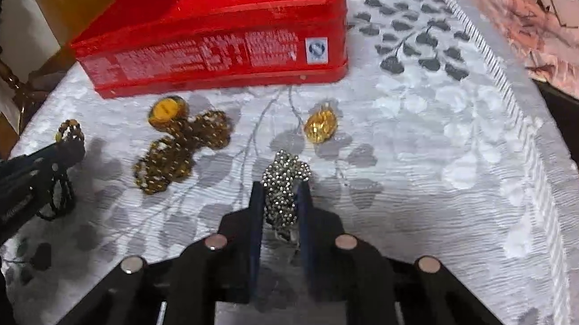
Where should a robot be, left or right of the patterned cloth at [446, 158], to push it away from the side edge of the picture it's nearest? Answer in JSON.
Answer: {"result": "right"}
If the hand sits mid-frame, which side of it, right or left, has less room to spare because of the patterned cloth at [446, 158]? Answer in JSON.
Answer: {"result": "right"}
